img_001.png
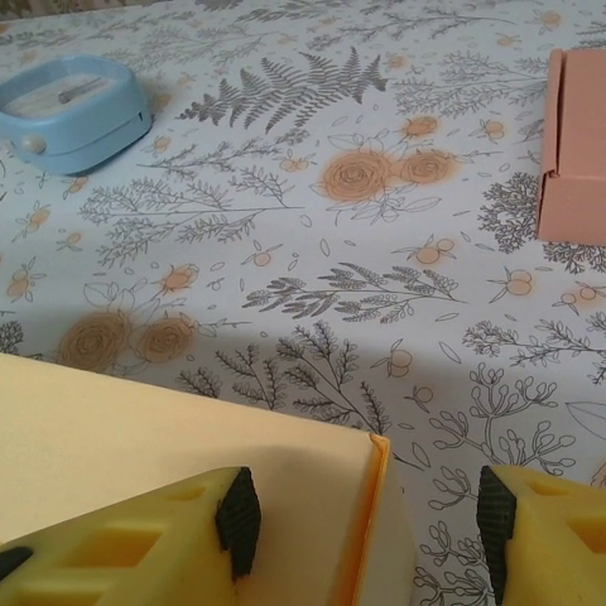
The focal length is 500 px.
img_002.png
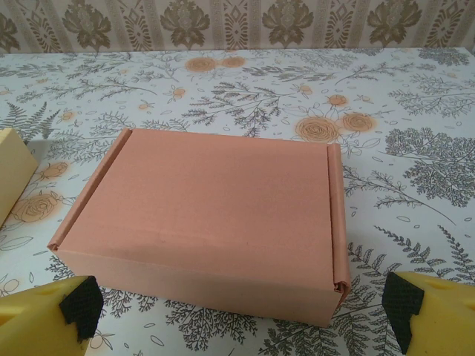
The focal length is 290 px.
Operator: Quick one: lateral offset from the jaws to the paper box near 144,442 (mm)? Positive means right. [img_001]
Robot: -48
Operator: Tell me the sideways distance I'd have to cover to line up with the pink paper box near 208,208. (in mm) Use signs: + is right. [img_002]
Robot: -18
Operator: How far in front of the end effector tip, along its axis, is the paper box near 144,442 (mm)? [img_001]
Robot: 15
